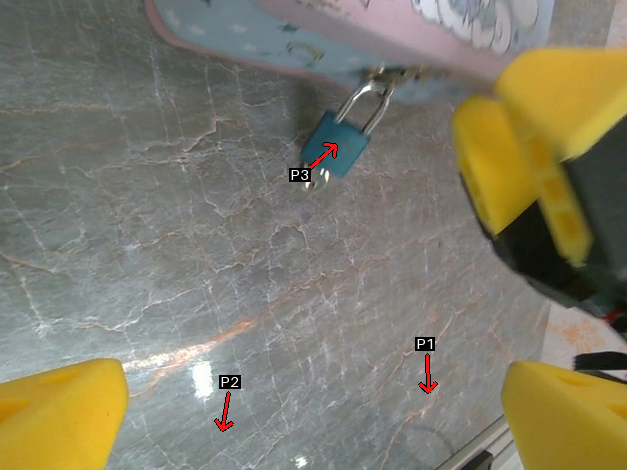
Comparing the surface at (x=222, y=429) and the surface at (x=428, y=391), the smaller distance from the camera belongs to the surface at (x=222, y=429).
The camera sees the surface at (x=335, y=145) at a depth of 17.4 centimetres.
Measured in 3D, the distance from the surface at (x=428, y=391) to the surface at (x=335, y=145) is 26.1 centimetres.
